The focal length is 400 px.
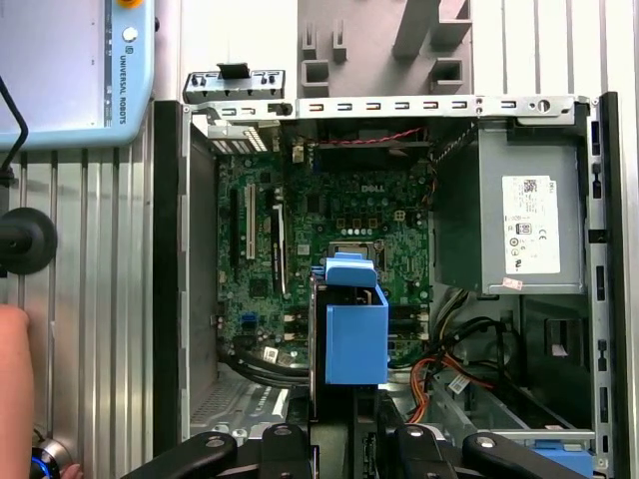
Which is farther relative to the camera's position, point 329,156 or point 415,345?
point 415,345

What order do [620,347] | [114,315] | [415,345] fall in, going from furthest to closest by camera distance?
1. [114,315]
2. [415,345]
3. [620,347]

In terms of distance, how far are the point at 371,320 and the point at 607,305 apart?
0.269m

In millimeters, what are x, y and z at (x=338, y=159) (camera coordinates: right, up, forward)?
(17, 77, 356)

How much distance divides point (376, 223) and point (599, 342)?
0.773 feet

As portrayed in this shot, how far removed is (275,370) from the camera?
383 mm

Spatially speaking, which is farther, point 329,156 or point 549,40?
point 549,40

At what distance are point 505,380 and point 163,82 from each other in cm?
53.3

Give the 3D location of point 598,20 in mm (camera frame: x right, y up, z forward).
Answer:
(337, 271, 472)

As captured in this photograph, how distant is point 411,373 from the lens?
1.375 ft

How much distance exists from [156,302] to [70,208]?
0.907ft

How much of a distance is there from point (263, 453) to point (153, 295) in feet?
0.773

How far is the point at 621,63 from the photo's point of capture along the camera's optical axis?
469 millimetres

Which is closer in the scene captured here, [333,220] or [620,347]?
[620,347]

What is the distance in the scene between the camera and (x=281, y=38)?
0.482 meters

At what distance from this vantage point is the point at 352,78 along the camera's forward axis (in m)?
0.472

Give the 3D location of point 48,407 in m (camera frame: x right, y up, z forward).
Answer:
(-0.334, -0.201, 0.480)

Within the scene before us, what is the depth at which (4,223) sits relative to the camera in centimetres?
47.1

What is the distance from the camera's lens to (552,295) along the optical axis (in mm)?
385

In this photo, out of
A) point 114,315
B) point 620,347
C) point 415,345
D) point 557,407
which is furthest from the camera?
point 114,315

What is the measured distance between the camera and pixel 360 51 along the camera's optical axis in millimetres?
473

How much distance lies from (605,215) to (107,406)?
55.8 cm

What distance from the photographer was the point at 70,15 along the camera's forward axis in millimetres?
468
